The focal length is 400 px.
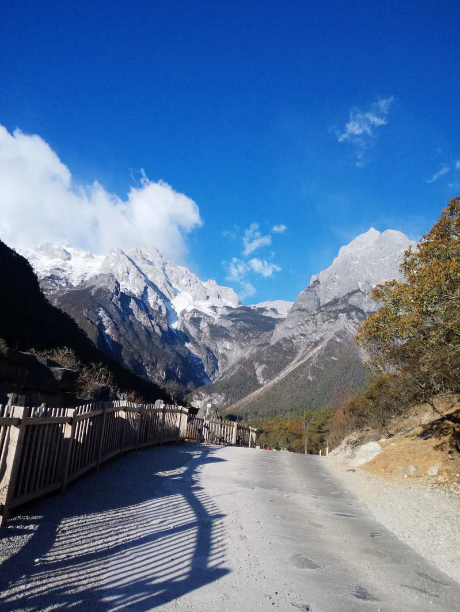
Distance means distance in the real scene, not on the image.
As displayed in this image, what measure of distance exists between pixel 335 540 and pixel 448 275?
7172mm

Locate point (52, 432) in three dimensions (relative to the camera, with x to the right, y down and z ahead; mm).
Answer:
(-2857, 2030, 6359)

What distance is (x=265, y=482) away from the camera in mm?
10562

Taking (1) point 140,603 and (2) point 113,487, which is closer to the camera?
(1) point 140,603

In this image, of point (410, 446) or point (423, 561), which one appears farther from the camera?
point (410, 446)

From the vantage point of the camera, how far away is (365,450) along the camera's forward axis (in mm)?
17188

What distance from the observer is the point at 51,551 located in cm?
429

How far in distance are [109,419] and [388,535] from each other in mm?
6641

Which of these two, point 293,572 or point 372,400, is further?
point 372,400

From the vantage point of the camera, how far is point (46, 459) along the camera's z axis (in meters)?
6.28

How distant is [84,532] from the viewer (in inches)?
196

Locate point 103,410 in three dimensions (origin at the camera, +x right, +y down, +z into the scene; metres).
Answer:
(-2.93, 2.43, 9.20)

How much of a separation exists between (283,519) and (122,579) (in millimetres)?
3683

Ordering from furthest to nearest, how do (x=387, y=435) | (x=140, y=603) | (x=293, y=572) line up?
1. (x=387, y=435)
2. (x=293, y=572)
3. (x=140, y=603)

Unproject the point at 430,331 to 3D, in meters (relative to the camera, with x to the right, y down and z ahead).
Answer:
(5.23, 0.67, 10.30)

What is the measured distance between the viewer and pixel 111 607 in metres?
3.34

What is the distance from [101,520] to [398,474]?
397 inches

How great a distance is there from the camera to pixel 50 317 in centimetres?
5772

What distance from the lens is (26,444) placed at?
550 cm

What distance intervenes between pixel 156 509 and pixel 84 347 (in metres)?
56.2

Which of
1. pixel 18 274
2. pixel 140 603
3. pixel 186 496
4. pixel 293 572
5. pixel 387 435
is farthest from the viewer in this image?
pixel 18 274

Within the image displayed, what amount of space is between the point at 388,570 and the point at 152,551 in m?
2.83

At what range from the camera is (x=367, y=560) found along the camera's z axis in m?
5.10
